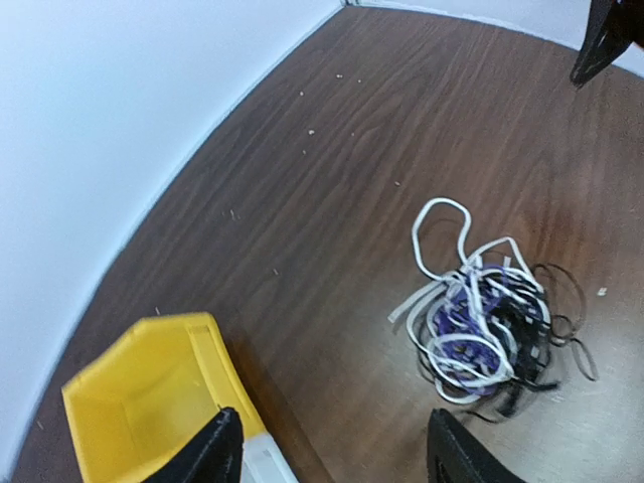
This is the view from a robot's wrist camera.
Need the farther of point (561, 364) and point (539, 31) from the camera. Point (539, 31)
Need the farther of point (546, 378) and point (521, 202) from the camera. Point (521, 202)
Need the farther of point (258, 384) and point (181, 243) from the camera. Point (181, 243)
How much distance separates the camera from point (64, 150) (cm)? 31.8 centimetres
